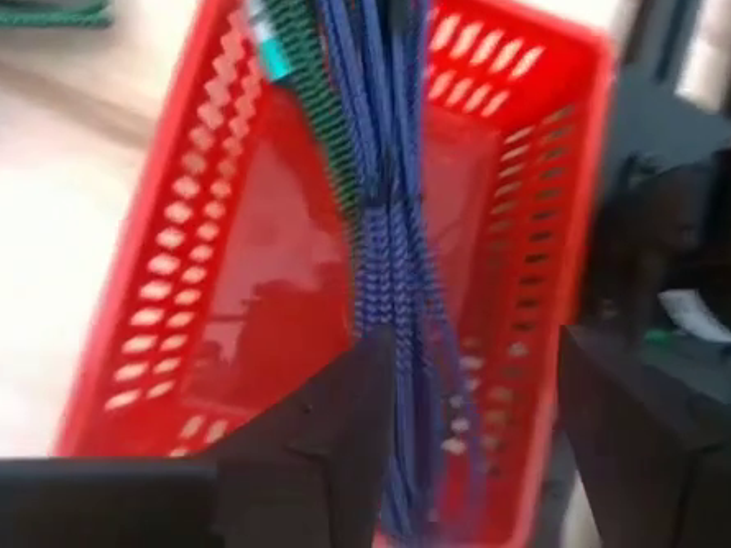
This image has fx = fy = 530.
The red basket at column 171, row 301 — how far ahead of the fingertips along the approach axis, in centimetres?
It's 3.9 centimetres.

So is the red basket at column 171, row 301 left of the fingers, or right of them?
Left, as far as I can tell.

